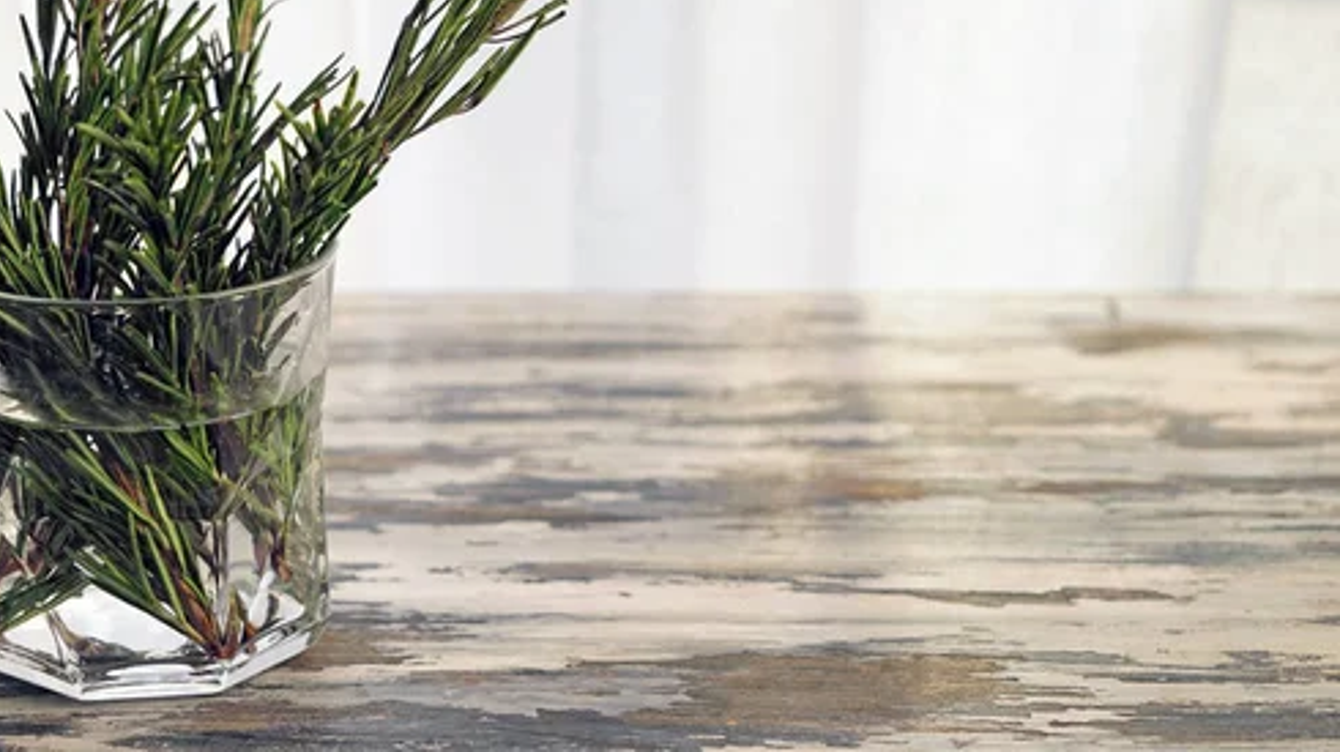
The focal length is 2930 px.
- How far is it from the clear drinking glass at pixel (143, 485) over to the green herb bunch at pixel (154, 181)?
A) 6.8 cm
B) 4.7 cm
- A
